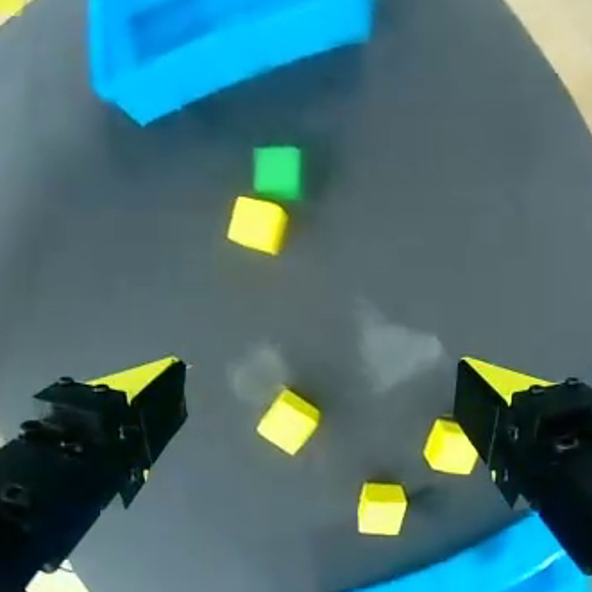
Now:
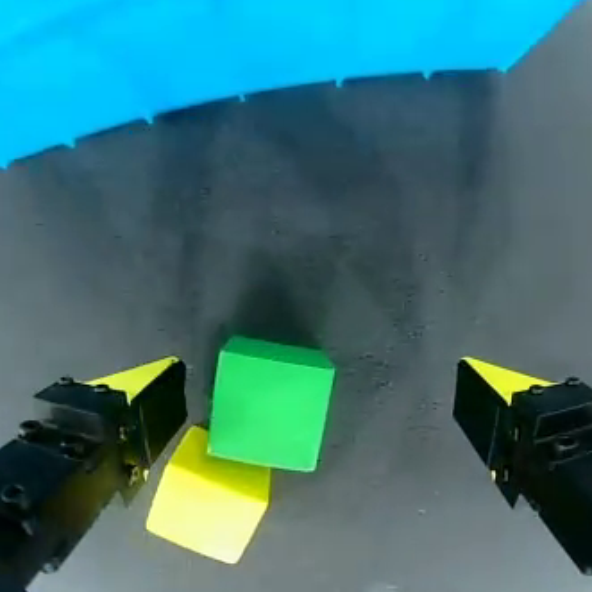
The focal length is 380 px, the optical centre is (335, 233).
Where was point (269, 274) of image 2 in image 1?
[278, 138]
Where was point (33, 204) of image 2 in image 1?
[169, 138]
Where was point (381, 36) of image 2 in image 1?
[304, 44]
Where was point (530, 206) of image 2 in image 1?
[386, 94]
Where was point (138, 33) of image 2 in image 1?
[219, 58]
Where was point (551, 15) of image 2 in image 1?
[369, 13]
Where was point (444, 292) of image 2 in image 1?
[349, 132]
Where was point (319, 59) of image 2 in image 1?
[283, 59]
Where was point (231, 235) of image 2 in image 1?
[262, 128]
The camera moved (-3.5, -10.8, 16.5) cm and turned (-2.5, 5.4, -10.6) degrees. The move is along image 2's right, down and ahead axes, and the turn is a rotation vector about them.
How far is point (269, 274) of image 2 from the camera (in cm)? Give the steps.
In image 1: (278, 138)
Lens distortion: small
With the camera's turn undone = (278, 138) rotated by (2.5, -5.4, 10.6) degrees = (261, 106)
Shift in y = 106 - 274 = -168 px
Pixels from centre = 106 - 233 = -127 px
Depth = (focal length × move down - pixels from centre × move ahead) / shift = (380 × (-10.8) - (-127) × 16.5) / (-168) = (-4104 - (-2095.5)) / (-168) = -2008.5 / (-168) = 12.0 cm
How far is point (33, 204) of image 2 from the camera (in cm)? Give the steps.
In image 1: (169, 138)
Lens distortion: too large to triangulate
Depth ≈ 10.8 cm
